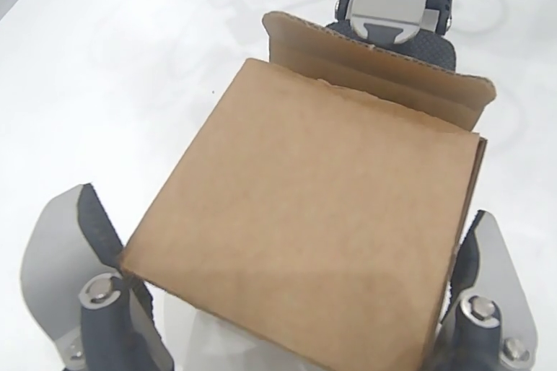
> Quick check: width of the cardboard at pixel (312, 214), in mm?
Approximately 84 mm
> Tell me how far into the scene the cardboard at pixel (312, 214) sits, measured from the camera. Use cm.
Approximately 9.5 cm
